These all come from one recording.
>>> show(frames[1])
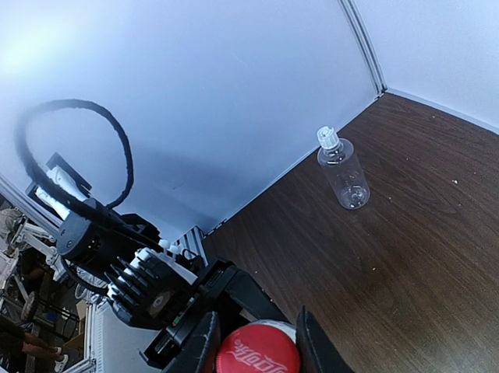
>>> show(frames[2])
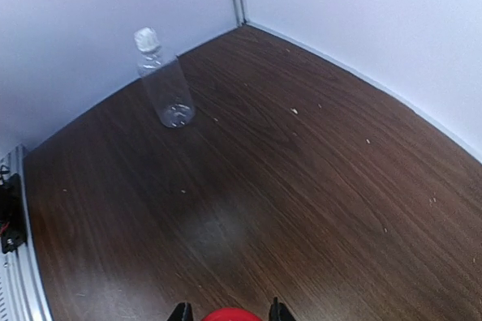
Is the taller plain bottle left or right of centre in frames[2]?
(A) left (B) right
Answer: (A) left
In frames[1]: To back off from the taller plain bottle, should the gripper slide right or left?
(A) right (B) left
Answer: (B) left
